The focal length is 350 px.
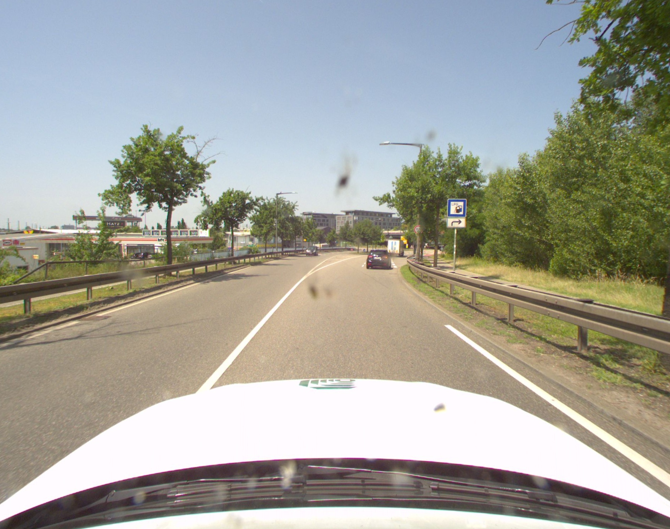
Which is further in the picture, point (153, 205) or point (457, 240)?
point (457, 240)

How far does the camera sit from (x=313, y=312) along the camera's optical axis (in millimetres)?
8435

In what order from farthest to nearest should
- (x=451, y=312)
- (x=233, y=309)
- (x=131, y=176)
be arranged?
(x=131, y=176), (x=233, y=309), (x=451, y=312)

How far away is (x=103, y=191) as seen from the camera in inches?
570

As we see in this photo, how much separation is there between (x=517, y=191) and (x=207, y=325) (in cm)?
1608

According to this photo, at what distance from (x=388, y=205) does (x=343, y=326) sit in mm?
23175

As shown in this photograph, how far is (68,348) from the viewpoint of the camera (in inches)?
207

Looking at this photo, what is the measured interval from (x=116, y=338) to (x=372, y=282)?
11.5m

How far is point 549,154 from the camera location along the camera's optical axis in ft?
44.3

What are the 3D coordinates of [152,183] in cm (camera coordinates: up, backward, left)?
(334, -1401, 764)

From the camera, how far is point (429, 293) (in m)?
11.0

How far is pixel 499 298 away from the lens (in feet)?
21.5

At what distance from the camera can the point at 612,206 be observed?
43.2 feet

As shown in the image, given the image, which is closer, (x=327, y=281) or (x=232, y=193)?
(x=327, y=281)

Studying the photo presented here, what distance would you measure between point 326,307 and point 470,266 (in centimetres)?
2074

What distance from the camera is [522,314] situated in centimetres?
769

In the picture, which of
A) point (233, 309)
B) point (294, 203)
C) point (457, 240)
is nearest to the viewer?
point (233, 309)

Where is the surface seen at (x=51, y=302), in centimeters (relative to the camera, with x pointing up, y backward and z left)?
(-99, -904, 760)

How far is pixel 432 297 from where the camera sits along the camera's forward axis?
404 inches

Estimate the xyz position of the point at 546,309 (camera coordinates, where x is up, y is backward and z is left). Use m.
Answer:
(-0.62, -5.06, -2.99)

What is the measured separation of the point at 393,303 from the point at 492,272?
1139 centimetres

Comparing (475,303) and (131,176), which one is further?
(131,176)

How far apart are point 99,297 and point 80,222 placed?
10372 mm
